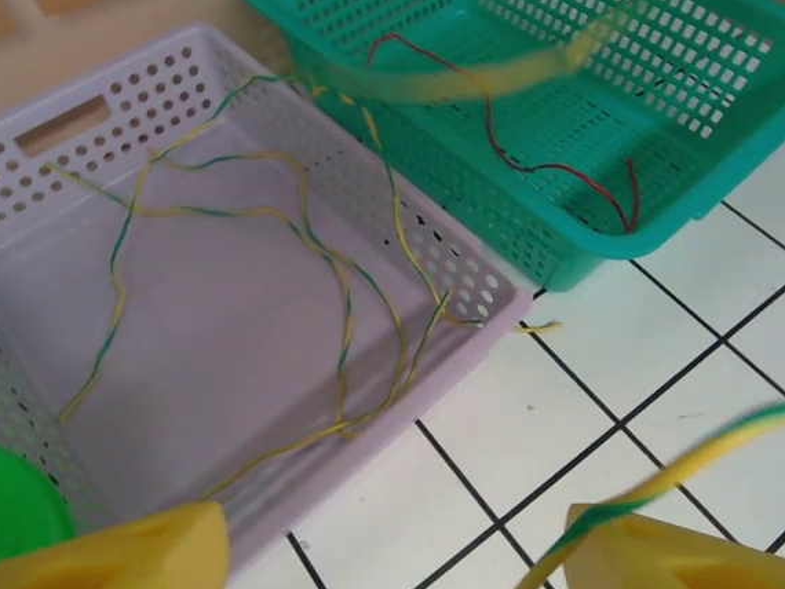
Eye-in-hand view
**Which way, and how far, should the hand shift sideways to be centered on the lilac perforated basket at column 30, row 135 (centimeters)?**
left 25.1 cm

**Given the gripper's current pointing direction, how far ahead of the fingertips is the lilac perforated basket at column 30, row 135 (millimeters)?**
approximately 325 mm

